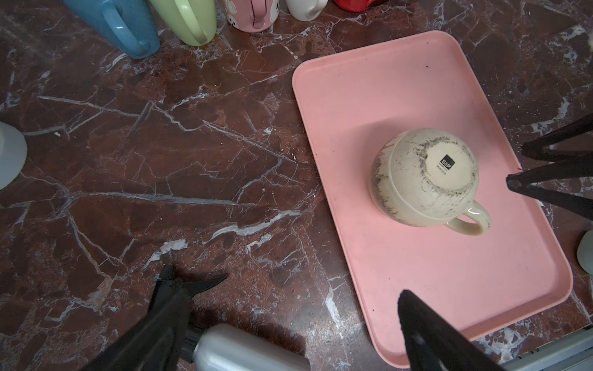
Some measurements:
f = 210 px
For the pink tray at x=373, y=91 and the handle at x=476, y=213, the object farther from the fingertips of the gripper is the pink tray.
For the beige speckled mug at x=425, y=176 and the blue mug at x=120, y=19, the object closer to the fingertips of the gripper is the beige speckled mug.
